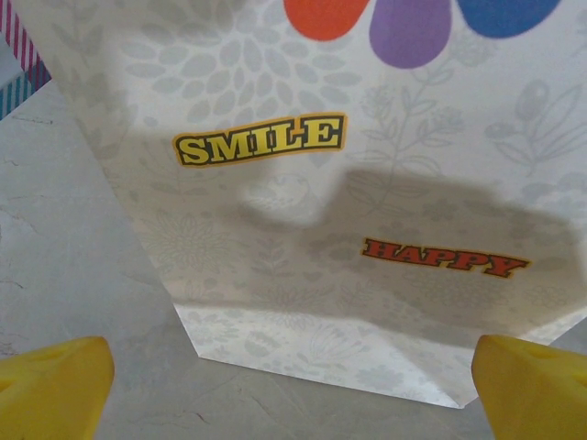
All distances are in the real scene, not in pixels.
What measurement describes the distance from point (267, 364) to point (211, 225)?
83 mm

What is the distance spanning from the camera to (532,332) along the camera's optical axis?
9.2 centimetres

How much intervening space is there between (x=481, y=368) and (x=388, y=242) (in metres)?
0.04

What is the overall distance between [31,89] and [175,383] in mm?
374

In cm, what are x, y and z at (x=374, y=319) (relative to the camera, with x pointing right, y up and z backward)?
(2.5, -2.9, -10.5)

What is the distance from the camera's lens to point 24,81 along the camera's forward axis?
0.36 m

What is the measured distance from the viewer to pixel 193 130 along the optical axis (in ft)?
0.21

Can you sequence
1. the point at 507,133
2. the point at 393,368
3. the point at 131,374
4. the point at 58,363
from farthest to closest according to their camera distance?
the point at 131,374
the point at 393,368
the point at 58,363
the point at 507,133

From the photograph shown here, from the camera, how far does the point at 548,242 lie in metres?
0.07

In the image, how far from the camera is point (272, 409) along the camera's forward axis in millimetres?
142

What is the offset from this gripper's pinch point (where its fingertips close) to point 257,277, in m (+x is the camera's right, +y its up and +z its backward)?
(-0.009, 0.020, -0.006)

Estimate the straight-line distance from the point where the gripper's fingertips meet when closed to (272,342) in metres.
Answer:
0.04

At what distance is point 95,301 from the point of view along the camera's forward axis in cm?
17.4

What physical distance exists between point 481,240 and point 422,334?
4.4cm

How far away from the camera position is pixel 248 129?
6.3cm

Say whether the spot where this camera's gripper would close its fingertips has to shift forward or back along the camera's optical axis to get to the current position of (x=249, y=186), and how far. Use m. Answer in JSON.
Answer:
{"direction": "back", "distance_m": 0.020}

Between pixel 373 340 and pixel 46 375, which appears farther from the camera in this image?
pixel 373 340

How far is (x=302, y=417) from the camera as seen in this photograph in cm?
14.0

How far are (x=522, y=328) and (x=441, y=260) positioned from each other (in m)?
0.03

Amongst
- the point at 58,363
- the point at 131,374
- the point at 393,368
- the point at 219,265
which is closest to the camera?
the point at 58,363

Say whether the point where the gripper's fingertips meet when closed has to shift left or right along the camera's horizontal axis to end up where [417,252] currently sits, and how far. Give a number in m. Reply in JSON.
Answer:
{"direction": "right", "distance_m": 0.028}

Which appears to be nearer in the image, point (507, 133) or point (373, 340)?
point (507, 133)

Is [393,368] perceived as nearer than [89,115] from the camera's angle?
No

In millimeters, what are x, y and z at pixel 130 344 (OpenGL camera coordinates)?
(-70, -55, -160)

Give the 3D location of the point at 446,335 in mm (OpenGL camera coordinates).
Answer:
(45, -33, -103)

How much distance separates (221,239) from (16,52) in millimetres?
400

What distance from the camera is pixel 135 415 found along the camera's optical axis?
14.1 cm
